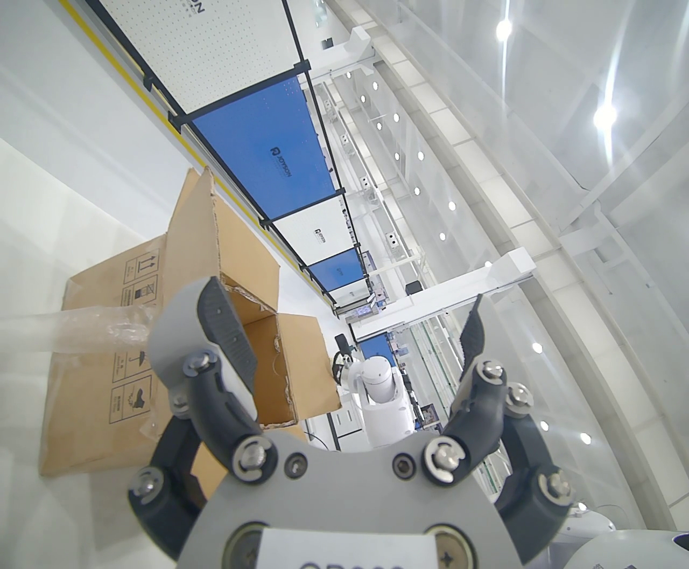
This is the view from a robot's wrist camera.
the box located at [90, 402] depth estimate (meters) = 0.25
the spot at pixel [342, 280] depth estimate (meters) = 5.62
the spot at pixel [129, 137] depth estimate (meters) = 1.42
the spot at pixel [421, 308] depth estimate (meters) = 7.08
